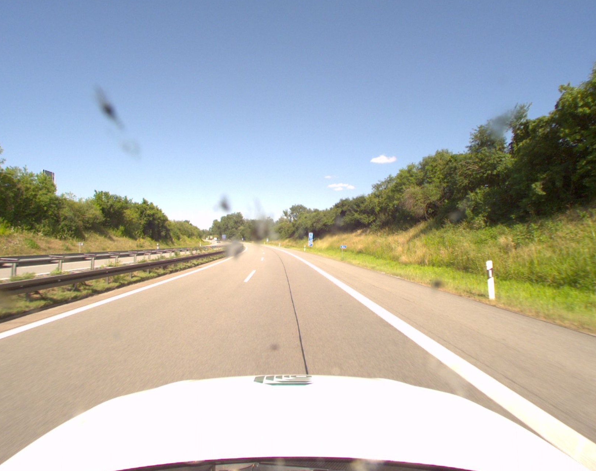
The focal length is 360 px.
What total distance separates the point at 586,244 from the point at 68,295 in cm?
1677

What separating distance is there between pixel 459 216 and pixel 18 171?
4270 centimetres

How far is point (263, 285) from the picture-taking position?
1292cm

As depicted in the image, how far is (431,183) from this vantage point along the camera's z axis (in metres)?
33.0

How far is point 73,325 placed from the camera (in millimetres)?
6838

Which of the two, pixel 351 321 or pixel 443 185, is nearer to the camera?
pixel 351 321

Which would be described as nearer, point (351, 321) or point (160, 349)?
point (160, 349)

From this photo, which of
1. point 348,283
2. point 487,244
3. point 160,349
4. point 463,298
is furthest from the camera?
point 487,244

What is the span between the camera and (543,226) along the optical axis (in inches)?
657

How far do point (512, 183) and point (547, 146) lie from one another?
4.45 m

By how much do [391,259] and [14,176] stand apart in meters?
38.3

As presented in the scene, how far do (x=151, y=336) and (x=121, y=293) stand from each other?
6.45 m

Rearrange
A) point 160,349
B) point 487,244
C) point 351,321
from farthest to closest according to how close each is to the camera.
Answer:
1. point 487,244
2. point 351,321
3. point 160,349

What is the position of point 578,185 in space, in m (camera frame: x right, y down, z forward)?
(13.24, -2.34, 17.73)

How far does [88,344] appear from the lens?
5442mm

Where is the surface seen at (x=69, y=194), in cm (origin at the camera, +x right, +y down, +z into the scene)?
(-2920, -510, 4369)

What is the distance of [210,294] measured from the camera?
10794mm

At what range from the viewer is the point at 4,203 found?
105ft

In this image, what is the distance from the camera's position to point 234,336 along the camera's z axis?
230 inches

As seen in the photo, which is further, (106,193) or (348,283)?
(106,193)

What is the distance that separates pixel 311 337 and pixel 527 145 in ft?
56.2

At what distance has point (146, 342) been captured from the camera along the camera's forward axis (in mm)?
5469

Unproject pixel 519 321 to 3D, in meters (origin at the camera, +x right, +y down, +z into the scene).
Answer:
(4.03, 1.56, 6.76)
